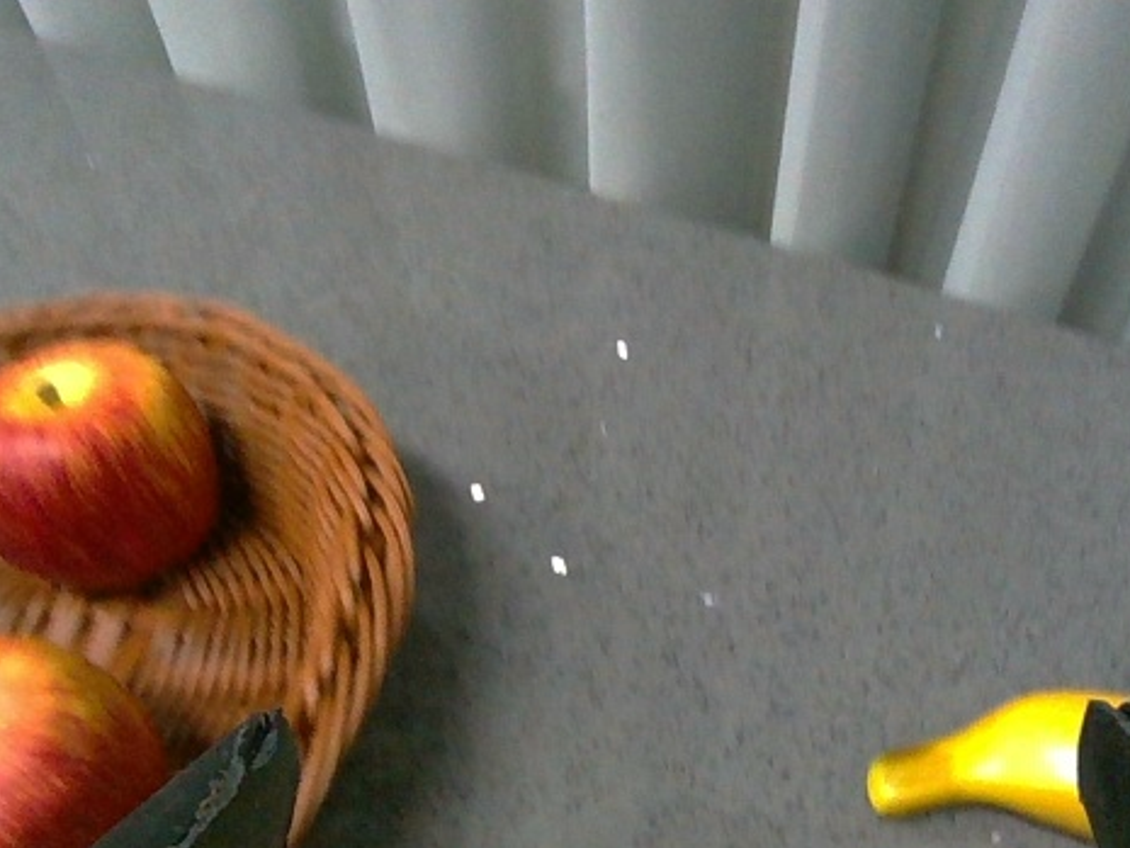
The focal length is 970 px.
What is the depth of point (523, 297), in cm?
43.6
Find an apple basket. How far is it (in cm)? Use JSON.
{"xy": [290, 611], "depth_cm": 30.6}
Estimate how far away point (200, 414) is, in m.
0.31
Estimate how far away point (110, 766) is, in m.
0.21
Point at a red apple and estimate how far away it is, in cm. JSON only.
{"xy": [78, 455], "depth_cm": 27.1}
